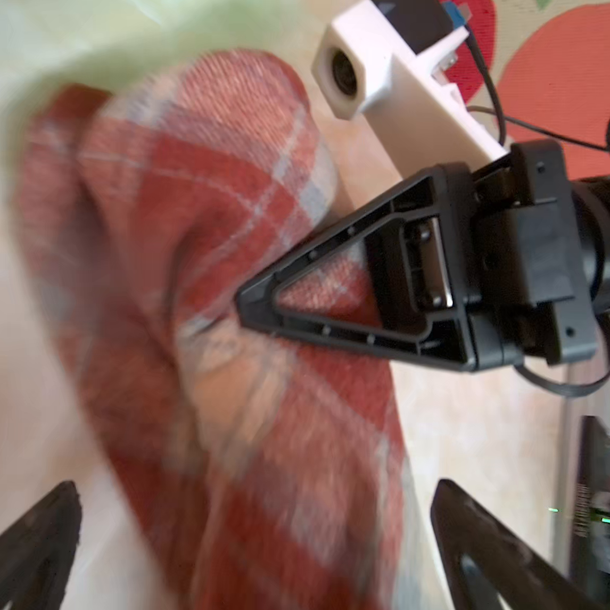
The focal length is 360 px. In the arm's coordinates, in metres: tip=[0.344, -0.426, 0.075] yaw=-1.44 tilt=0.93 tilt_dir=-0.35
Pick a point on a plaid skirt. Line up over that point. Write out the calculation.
Plaid skirt: pixel (249, 228)
Spot straight below the gripper: (179, 470)
Gap right in the image: about -0.003 m
Gap up in the image: about 0.074 m
Image right, in the arm's axes = (cos(yaw), sin(yaw)) = (cos(-1.44), sin(-1.44)) = (0.130, -0.991)
Image up, in the arm's axes = (-sin(yaw), cos(yaw)) = (0.991, 0.130)
Move = gap right * image right + gap up * image up = -0.003 * (0.130, -0.991) + 0.074 * (0.991, 0.130) = (0.073, 0.013) m
Goal = tip + move = (0.344, -0.426) + (0.073, 0.013) = (0.417, -0.413) m
Distance to move = sqrt(0.073^2 + 0.013^2) = 0.074 m
Lined up before moving (within 0.02 m)? 0.074 >= 0.02, so no
